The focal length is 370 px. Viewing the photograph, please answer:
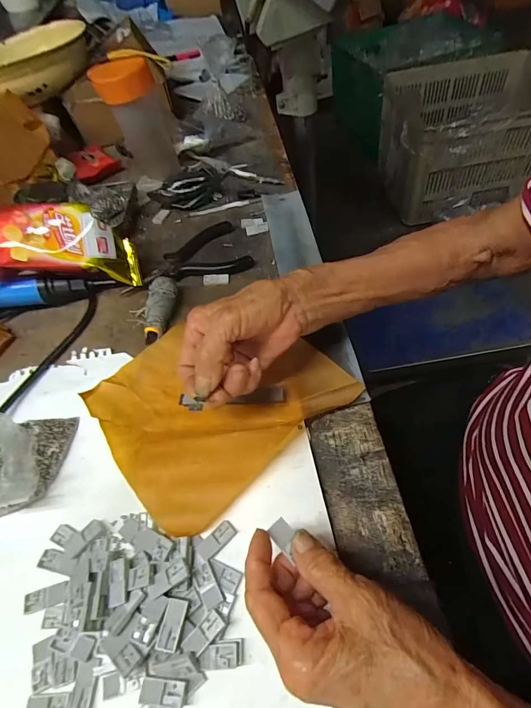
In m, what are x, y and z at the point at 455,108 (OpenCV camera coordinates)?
(0.835, -1.066, 1.604)

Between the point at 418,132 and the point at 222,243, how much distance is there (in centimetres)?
118.4

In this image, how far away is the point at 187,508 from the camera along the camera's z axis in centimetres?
27.8

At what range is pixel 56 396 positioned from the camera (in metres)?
0.384

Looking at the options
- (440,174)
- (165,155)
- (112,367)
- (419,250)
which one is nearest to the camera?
(419,250)

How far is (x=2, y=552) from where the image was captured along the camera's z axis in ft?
0.994

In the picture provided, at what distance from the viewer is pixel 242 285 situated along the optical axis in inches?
17.78

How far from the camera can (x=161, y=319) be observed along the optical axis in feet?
1.337

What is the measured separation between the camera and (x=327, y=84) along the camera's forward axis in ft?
6.947

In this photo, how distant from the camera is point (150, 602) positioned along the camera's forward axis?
24.8 centimetres

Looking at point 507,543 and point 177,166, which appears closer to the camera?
point 507,543

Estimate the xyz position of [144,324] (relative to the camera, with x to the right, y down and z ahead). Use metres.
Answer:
(-0.122, -0.029, 0.400)

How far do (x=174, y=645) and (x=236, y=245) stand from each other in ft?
1.353

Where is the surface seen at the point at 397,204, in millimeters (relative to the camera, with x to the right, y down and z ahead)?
(512, -569, 1412)

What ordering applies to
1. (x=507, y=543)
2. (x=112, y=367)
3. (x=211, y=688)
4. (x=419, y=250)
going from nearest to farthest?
1. (x=211, y=688)
2. (x=507, y=543)
3. (x=419, y=250)
4. (x=112, y=367)

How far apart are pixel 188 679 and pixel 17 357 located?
355mm

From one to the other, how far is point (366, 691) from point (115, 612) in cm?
17.3

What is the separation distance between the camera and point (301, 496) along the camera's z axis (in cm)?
27.8

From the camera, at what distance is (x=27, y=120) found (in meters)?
0.549

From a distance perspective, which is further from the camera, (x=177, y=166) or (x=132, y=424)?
(x=177, y=166)

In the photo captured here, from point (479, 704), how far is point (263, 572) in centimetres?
11.1

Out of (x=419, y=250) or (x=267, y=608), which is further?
(x=419, y=250)

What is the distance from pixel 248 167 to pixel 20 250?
1.116 ft
